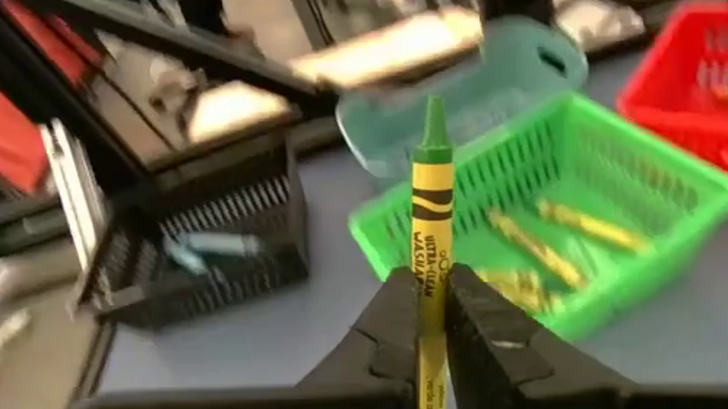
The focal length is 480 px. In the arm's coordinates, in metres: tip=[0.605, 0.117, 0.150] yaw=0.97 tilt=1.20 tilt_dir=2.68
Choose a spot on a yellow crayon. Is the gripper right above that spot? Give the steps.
Yellow crayon: pixel (433, 158)
Where the gripper would land: (431, 295)
Error right in the picture ≈ 0.009 m
Error up in the picture ≈ 0.008 m
Picture right, in the arm's axes = (cos(yaw), sin(yaw)) = (cos(0.97), sin(0.97)) = (0.565, 0.825)
Picture up, in the arm's axes = (-sin(yaw), cos(yaw)) = (-0.825, 0.565)
Move = error right × picture right + error up × picture up = 0.009 × (0.565, 0.825) + 0.008 × (-0.825, 0.565) = (-0.002, 0.012) m
New position = tip + move = (0.605, 0.117) + (-0.002, 0.012) = (0.603, 0.129) m
Distance to move = √((-0.002)² + 0.012²) = 0.012 m
Lined up (within 0.02 m)? 0.012 < 0.02, so yes
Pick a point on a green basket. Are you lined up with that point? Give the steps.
Green basket: pixel (569, 157)
Where the gripper would land: (431, 295)
Error right in the picture ≈ 0.068 m
Error up in the picture ≈ 0.173 m
Picture right, in the arm's axes = (cos(yaw), sin(yaw)) = (cos(0.97), sin(0.97)) = (0.565, 0.825)
Picture up, in the arm's axes = (-sin(yaw), cos(yaw)) = (-0.825, 0.565)
Move = error right × picture right + error up × picture up = 0.068 × (0.565, 0.825) + 0.173 × (-0.825, 0.565) = (-0.104, 0.154) m
New position = tip + move = (0.605, 0.117) + (-0.104, 0.154) = (0.501, 0.271) m
Distance to move = √((-0.104)² + 0.154²) = 0.186 m
Lined up (within 0.02 m)? 0.186 ≥ 0.02, so no
